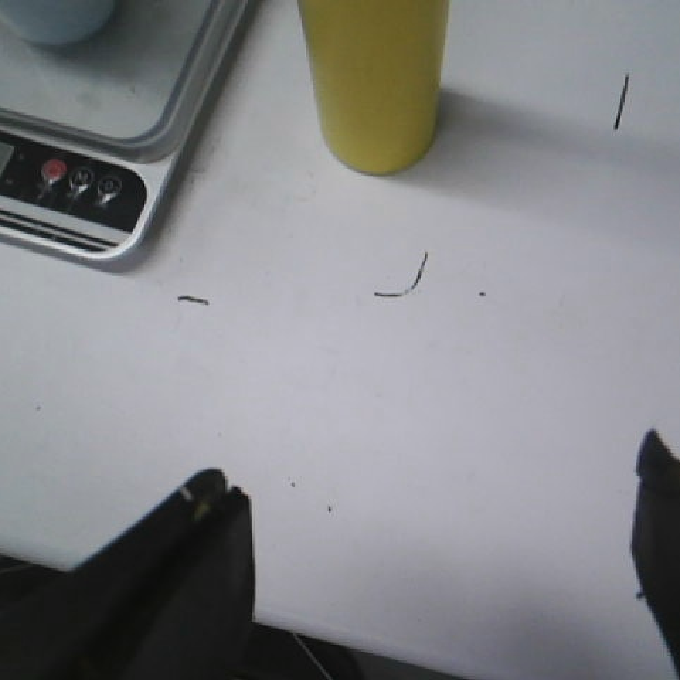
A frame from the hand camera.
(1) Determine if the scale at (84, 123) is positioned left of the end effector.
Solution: Yes
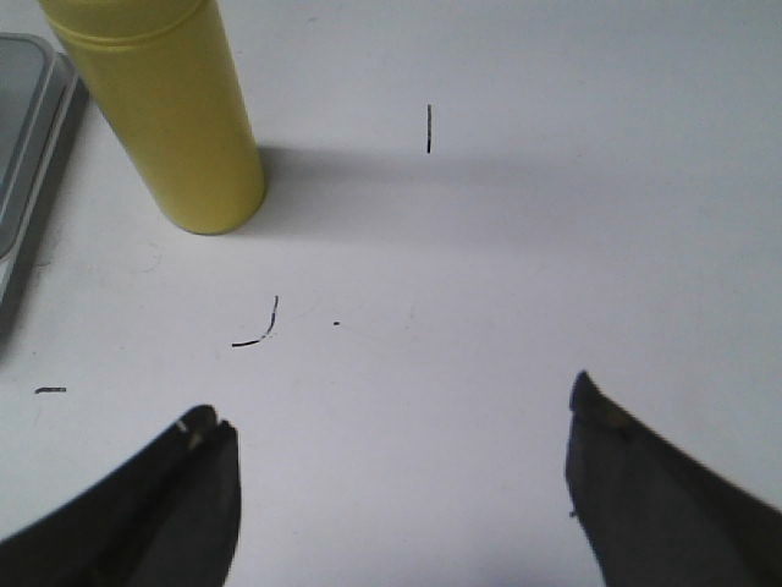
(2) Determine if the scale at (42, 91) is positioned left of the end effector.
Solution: Yes
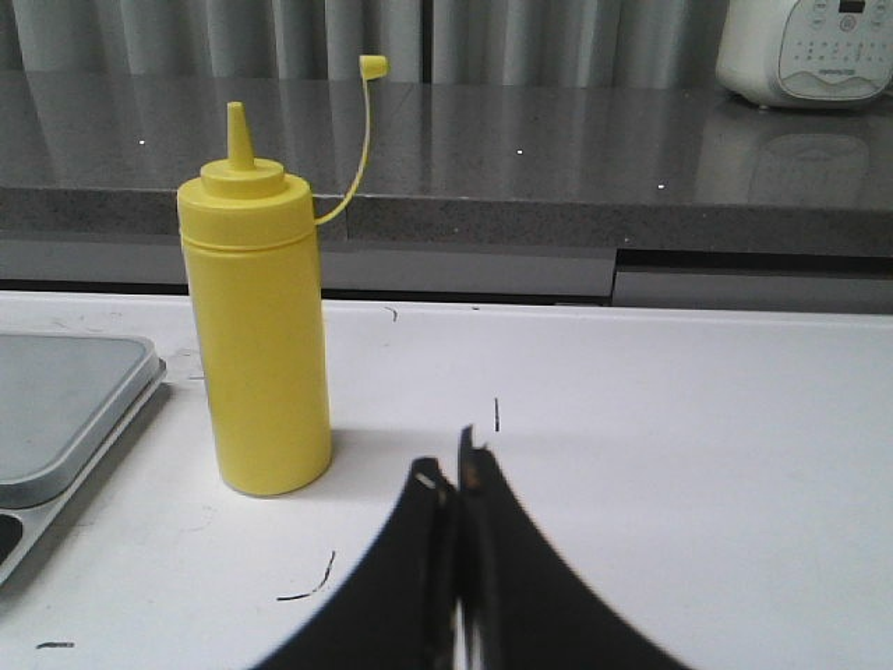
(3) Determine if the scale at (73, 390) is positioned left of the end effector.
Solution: Yes
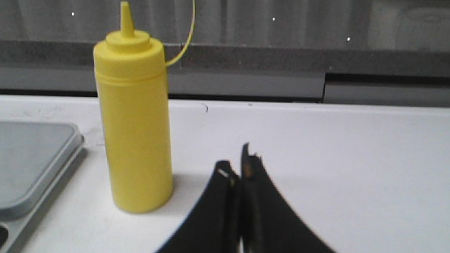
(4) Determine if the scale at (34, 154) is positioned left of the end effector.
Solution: Yes
